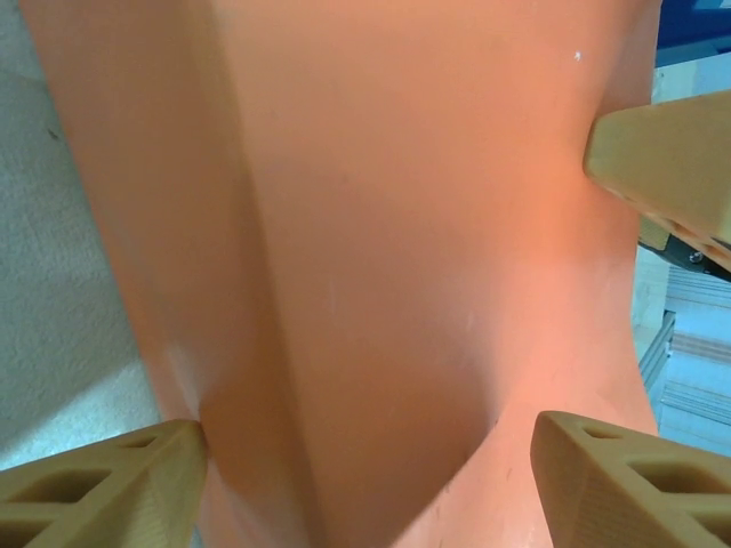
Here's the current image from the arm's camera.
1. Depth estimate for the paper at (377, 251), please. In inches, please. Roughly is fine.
3
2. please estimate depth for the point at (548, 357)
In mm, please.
117
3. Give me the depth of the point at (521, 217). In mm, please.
96
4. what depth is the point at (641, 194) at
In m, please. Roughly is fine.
0.11
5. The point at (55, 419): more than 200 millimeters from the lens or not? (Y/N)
N
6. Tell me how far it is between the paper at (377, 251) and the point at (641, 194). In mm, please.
79
